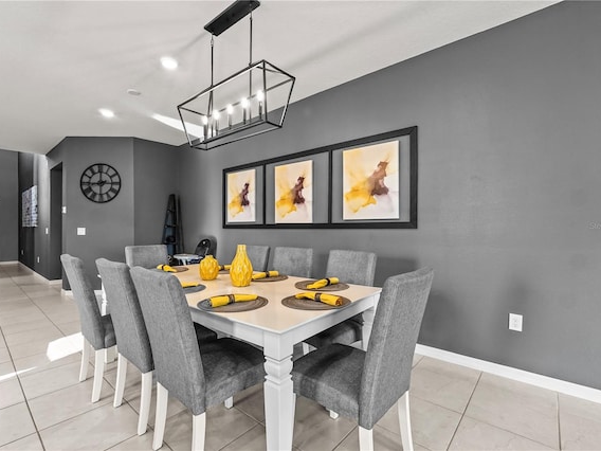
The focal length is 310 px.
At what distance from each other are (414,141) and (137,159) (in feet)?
14.0

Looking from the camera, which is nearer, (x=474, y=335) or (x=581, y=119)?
(x=581, y=119)

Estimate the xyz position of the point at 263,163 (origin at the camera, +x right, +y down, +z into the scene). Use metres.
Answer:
(-0.47, -0.79, 3.91)

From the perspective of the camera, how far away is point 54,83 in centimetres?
302

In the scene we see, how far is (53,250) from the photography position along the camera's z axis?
564 cm

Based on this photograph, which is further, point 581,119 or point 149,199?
point 149,199

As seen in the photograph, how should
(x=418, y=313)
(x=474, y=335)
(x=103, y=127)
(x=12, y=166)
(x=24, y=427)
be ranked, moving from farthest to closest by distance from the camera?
(x=12, y=166) > (x=103, y=127) > (x=474, y=335) > (x=24, y=427) > (x=418, y=313)

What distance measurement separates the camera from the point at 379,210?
9.62ft

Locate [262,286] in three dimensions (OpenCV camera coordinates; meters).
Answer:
(-0.26, 0.41, 2.09)

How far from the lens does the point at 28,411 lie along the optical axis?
71.2 inches

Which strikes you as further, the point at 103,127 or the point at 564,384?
the point at 103,127

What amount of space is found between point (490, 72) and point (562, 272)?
59.9 inches

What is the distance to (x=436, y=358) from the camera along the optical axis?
264 cm

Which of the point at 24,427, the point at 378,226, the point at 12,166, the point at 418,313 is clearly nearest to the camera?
the point at 418,313

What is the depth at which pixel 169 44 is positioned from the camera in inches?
94.8

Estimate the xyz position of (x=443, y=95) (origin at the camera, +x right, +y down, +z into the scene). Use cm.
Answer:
(118, -107, 261)

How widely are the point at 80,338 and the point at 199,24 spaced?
305cm

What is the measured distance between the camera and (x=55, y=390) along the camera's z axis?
2.05 meters

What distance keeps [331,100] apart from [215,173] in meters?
2.18

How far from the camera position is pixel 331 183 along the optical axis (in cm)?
327

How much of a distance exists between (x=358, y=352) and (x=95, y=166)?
5049mm

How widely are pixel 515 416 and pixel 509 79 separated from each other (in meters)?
2.24

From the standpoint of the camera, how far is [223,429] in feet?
5.49
